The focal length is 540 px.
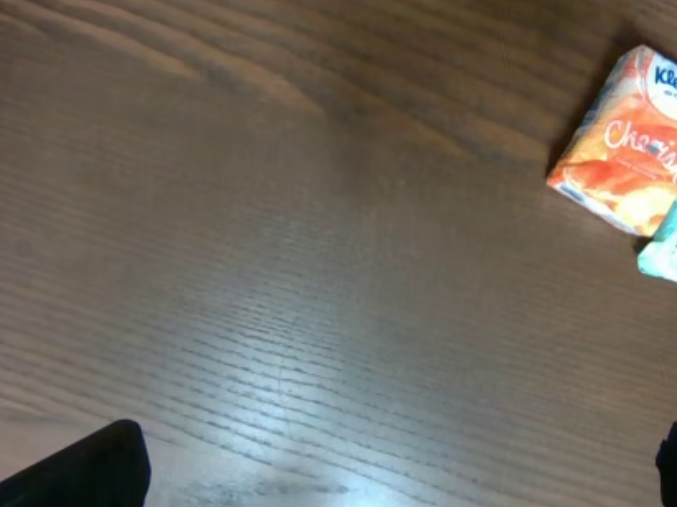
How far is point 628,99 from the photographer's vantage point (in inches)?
8.99

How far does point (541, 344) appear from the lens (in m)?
0.27

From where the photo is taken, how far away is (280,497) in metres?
0.28

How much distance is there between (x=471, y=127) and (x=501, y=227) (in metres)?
0.05

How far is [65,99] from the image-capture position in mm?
267

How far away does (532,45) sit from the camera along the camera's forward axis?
257mm

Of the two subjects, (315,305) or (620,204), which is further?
(315,305)

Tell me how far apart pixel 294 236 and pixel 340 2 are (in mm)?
114

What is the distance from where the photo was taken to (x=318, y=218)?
267 mm

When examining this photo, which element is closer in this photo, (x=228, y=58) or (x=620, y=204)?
(x=620, y=204)

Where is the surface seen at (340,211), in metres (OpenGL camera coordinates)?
(0.002, 0.021, -0.266)

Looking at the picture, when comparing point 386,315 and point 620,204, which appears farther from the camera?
point 386,315

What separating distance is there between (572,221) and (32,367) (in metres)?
0.28

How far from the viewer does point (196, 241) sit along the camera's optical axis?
0.886 feet

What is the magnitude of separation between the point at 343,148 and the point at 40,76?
145mm

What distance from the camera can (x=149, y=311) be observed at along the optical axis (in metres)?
0.27

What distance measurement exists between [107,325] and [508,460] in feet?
0.71

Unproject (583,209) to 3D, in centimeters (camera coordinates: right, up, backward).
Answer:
(12.6, 2.3, -26.2)

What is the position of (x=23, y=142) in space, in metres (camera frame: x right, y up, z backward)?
(-0.147, 0.052, -0.269)

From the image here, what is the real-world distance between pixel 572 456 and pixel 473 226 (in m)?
0.14

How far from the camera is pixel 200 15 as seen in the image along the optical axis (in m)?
0.26
